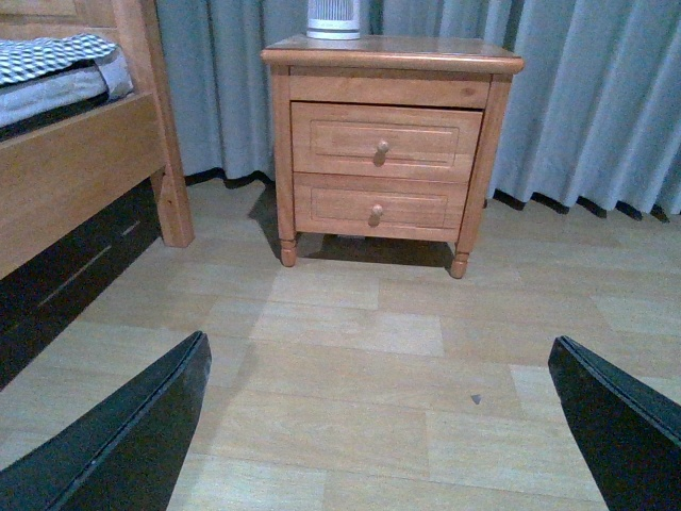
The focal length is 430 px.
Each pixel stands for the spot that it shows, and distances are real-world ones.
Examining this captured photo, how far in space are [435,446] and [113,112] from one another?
788 mm

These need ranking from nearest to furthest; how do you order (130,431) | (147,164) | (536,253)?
(130,431), (147,164), (536,253)

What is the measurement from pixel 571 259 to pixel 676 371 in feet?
1.28

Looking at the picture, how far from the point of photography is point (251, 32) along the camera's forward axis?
1.09 metres

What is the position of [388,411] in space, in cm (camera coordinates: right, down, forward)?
(7.9, 24.2, 68.4)

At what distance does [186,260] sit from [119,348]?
0.31 meters

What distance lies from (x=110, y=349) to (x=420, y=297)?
0.64 meters

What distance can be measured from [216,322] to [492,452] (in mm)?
555

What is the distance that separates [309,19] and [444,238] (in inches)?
21.26

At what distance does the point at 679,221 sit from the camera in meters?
1.30

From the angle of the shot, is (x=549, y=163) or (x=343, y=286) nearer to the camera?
(x=343, y=286)

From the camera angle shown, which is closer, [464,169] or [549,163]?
[464,169]

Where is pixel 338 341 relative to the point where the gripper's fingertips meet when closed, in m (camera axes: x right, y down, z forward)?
(-0.011, 0.133, 0.725)

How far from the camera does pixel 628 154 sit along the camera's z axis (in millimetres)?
1172

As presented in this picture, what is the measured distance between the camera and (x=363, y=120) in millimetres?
816

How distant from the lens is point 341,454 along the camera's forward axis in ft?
2.03

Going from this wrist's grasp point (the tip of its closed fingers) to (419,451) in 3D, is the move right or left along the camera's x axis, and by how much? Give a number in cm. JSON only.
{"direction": "right", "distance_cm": 10.9}

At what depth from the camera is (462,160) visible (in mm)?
835

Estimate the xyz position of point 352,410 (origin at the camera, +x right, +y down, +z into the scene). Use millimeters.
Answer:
(20, 240, 685)

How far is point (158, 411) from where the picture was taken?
77 millimetres

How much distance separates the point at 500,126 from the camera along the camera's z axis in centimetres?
79.5

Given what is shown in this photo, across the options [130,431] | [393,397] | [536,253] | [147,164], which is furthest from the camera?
[536,253]

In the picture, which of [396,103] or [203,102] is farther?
[203,102]

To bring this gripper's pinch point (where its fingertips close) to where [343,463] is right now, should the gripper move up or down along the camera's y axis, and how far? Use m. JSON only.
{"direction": "down", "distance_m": 0.268}

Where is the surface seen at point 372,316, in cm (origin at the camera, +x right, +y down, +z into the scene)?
(6.9, 11.6, 89.6)

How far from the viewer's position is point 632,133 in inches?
44.97

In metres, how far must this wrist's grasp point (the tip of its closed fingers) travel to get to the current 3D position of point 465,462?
0.60
